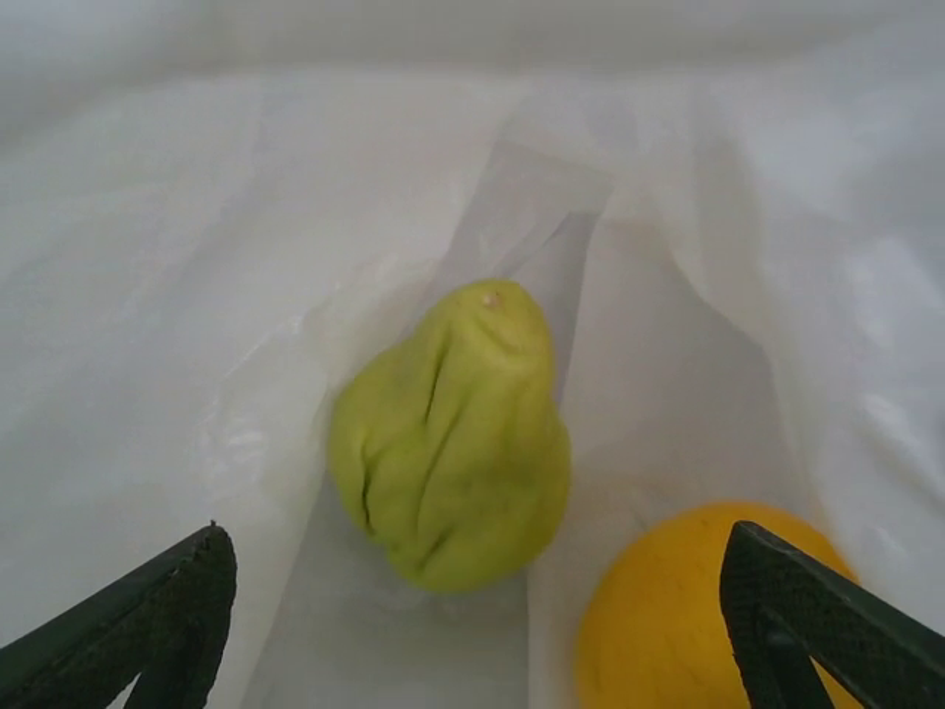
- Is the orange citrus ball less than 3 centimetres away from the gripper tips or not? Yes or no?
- no
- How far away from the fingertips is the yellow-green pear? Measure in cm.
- 4.5 centimetres
